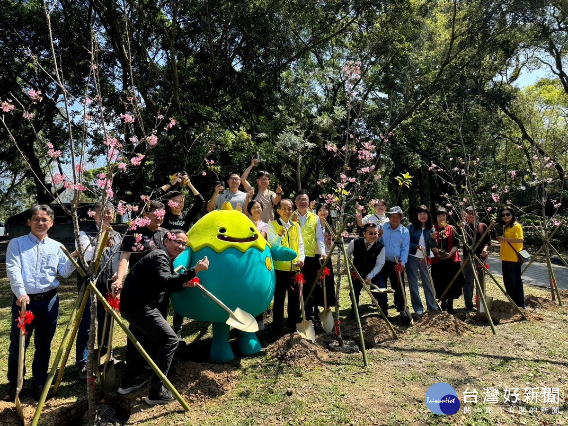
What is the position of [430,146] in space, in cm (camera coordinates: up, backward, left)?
(272, -1527, -605)

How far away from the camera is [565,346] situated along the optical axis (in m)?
4.74

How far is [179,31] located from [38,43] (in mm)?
3964

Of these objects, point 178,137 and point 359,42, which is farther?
point 359,42

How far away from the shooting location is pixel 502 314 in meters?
5.97

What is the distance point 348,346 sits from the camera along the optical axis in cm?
467

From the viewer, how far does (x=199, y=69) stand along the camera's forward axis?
10969 millimetres

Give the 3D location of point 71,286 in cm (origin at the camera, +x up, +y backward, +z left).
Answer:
(-203, -1020, 585)

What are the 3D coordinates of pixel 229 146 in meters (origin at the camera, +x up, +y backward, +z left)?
(1.70, -9.46, 1.38)

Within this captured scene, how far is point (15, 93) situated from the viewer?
11477mm

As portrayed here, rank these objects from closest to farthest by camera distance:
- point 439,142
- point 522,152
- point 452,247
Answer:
point 452,247, point 439,142, point 522,152

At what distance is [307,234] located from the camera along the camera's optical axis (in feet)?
17.6

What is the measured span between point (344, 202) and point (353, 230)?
7.22 meters

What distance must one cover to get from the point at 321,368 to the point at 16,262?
128 inches

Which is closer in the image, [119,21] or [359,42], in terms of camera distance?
[119,21]

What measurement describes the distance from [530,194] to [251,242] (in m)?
21.5

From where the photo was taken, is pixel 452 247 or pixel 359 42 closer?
pixel 452 247

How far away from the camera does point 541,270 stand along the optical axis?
1134 centimetres

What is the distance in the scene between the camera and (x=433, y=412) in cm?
330

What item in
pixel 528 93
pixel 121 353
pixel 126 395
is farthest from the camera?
pixel 528 93

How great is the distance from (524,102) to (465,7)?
424cm

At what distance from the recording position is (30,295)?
3.56m

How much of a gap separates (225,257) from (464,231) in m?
4.10
